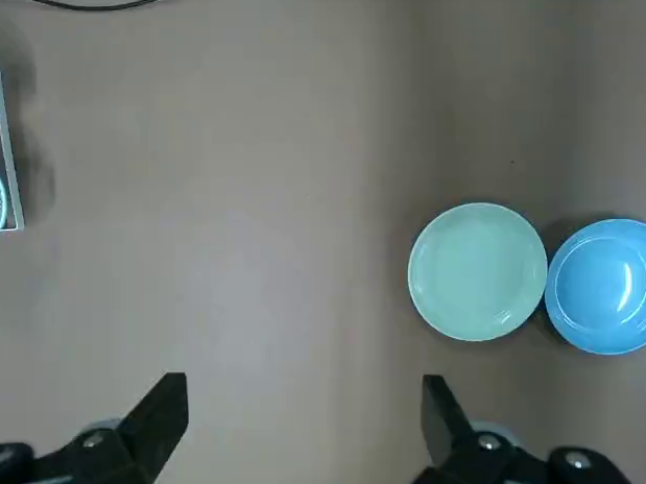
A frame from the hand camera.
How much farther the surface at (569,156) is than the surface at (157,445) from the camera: 0.470m.
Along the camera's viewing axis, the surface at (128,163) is 0.600m out.
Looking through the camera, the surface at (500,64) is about 0.578m away.
